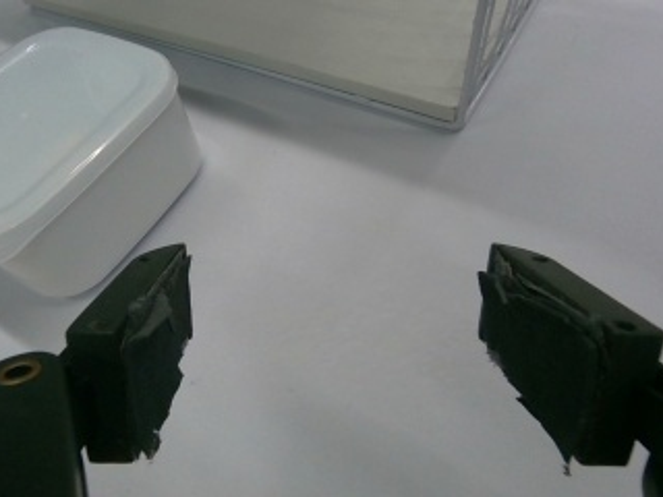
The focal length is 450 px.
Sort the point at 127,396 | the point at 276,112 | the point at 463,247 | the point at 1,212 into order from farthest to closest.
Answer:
the point at 276,112 → the point at 463,247 → the point at 1,212 → the point at 127,396

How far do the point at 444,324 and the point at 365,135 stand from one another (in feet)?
0.39

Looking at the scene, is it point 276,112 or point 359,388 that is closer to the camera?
point 359,388

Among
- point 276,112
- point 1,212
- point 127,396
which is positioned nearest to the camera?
point 127,396

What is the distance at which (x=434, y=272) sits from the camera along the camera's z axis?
209 millimetres

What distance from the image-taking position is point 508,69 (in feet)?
0.91

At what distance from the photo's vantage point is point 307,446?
0.17 m

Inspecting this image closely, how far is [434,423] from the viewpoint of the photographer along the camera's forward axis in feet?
0.57

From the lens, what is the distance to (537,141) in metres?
0.25

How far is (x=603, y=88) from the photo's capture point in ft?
0.86

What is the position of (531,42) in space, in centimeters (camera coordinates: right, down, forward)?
(12.4, -12.9, 28.9)

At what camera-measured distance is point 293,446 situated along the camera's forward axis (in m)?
0.17

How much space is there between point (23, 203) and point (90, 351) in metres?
0.14

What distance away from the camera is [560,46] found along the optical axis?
0.28 metres

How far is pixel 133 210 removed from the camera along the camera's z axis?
0.21 metres

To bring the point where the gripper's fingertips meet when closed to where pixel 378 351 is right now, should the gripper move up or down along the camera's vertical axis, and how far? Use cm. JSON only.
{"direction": "down", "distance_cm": 3.7}

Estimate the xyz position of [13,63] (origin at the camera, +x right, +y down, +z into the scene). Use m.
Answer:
(-0.166, -0.097, 0.222)

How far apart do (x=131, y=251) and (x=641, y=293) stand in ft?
0.78

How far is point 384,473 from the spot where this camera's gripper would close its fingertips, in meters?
0.10

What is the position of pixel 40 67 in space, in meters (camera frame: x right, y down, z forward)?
(-0.148, -0.092, 0.217)

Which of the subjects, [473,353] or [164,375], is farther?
[473,353]

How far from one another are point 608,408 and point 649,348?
0.036ft

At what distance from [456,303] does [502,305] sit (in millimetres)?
112

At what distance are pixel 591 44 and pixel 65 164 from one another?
11.81 inches

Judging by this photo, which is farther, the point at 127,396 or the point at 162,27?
the point at 162,27

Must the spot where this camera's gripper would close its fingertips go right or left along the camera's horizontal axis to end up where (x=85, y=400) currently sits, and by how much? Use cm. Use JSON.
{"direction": "left", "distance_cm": 3.8}

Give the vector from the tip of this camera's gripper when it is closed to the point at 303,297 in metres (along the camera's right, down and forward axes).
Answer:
(-0.013, 0.016, 0.095)
